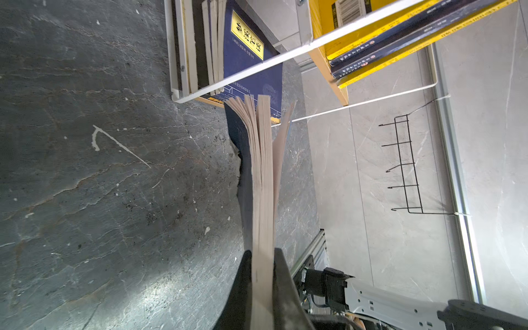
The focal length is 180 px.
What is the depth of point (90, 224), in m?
0.178
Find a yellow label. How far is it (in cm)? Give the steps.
Location: (241, 30)
Edges: (231, 19), (263, 55)
Apparent span = √((263 - 231)² + (55 - 19)²) = 48 px
Real span ≈ 8.5 cm
Depth = focal length × real span / apparent span = 180 × 8.5 / 48 = 31.9 cm
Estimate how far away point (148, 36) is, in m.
0.253
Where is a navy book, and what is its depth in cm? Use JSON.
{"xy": [409, 35], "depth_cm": 18.8}
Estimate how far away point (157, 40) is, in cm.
26.4
